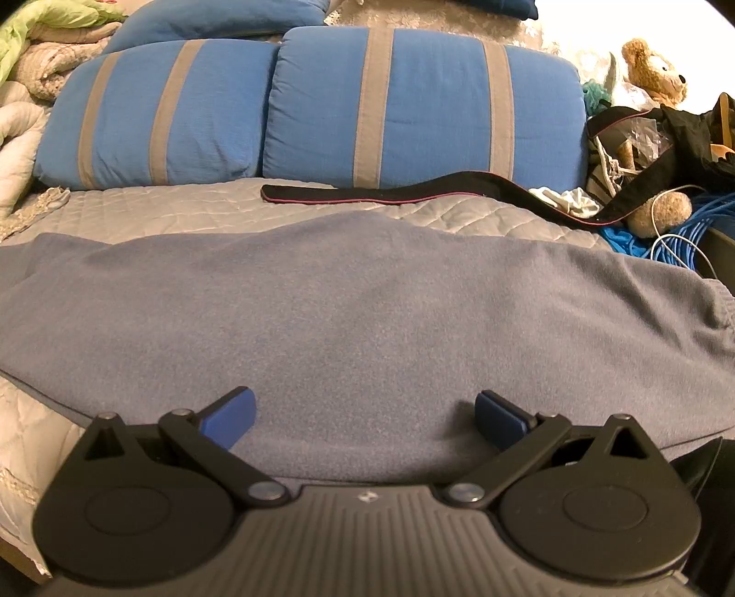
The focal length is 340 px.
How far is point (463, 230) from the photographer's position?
38.5 centimetres

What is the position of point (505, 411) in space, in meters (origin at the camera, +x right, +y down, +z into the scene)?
(0.046, 0.034, 0.102)

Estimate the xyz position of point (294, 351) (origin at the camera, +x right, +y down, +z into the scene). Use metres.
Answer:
(-0.035, 0.021, 0.166)

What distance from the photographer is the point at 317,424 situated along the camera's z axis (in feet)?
0.443

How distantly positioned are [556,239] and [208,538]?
1.536 feet

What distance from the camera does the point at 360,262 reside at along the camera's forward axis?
0.227 metres

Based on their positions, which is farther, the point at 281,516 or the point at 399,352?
the point at 399,352

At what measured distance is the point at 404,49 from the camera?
46.0 cm

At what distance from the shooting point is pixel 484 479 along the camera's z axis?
60mm

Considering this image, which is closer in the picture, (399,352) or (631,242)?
(399,352)

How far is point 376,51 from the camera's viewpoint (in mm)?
464

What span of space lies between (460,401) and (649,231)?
48.6cm

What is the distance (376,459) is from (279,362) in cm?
6.8

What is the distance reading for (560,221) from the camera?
45.3 cm

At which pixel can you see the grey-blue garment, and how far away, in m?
(368,322), 0.185 m

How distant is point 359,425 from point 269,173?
521 mm

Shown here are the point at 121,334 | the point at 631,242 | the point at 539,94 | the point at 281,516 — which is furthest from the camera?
the point at 539,94

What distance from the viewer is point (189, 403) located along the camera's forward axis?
0.125m

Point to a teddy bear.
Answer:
(657, 69)
